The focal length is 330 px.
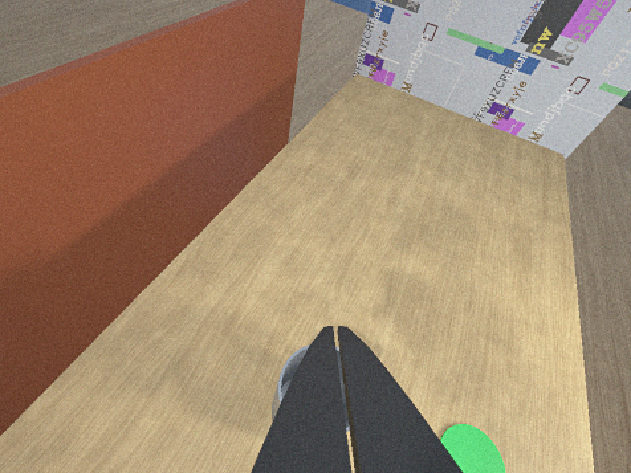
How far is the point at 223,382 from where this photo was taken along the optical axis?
0.42 metres

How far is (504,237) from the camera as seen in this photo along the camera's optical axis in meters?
0.68

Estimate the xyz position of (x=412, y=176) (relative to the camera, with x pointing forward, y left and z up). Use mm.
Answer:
(753, -226, 136)

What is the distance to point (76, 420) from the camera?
373 millimetres

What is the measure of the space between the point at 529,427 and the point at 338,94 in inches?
33.60

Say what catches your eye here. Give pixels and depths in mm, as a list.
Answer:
- coaster [472,451]: 415 mm

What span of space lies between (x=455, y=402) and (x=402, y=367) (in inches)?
3.23

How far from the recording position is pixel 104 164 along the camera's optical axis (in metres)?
0.58

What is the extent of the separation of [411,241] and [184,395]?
1.477 feet

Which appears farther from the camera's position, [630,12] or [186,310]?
[630,12]

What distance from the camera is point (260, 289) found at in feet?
1.68

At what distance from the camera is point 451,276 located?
59.1cm

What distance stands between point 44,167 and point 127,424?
0.39m

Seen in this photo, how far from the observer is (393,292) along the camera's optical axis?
0.55m

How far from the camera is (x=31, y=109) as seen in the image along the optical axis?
0.44 m

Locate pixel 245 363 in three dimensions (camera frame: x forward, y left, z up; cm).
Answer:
(44.0, 9.2, -17.1)

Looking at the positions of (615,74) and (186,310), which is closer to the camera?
(186,310)

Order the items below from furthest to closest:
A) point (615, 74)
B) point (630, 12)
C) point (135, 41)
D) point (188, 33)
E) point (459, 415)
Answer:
point (615, 74) > point (630, 12) > point (188, 33) > point (135, 41) > point (459, 415)
